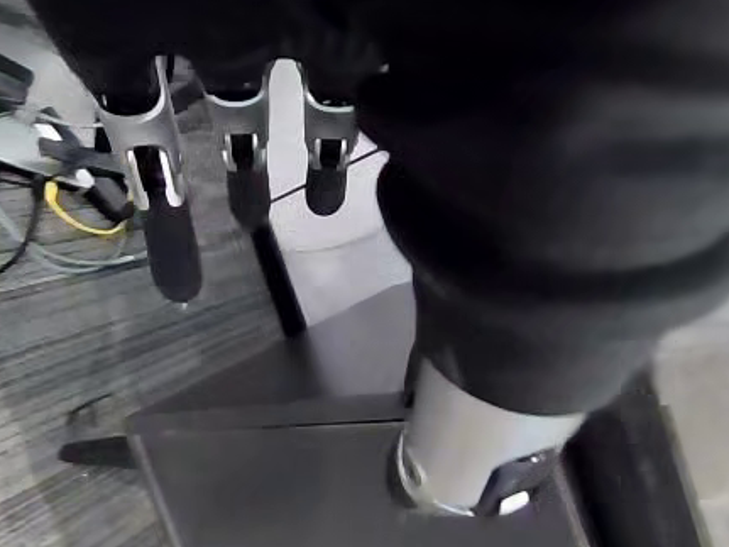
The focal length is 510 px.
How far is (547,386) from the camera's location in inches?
3.03

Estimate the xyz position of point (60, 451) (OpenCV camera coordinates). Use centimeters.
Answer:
(-36.4, 21.3, 57.0)

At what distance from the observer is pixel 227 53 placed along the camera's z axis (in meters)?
0.08

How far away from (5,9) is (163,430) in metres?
0.58

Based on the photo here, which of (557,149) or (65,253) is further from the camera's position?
(65,253)

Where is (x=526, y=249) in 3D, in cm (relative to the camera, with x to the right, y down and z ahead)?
(1.7, -0.2, 5.5)

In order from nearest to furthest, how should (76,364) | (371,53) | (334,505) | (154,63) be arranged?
1. (371,53)
2. (154,63)
3. (334,505)
4. (76,364)

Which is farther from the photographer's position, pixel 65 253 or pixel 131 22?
pixel 65 253

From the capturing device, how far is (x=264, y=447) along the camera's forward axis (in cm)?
32.3

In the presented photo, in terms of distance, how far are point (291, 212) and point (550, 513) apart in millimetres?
682

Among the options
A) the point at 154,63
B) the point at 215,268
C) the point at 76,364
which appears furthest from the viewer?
the point at 215,268

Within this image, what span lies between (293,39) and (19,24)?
74.4cm

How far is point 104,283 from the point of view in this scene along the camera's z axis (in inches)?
26.12

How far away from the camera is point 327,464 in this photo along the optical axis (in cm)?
29.8

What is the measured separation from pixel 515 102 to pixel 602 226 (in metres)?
0.01

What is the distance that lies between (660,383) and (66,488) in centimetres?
62.9

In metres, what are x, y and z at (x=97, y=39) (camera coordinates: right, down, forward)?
(-0.040, -0.035, 0.073)

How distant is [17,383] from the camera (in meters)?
0.55

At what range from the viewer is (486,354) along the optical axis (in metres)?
0.07

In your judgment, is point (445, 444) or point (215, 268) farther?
point (215, 268)

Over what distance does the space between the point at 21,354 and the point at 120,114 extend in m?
0.60

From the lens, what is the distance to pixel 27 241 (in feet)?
1.95

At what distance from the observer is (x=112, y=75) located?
0.09 metres
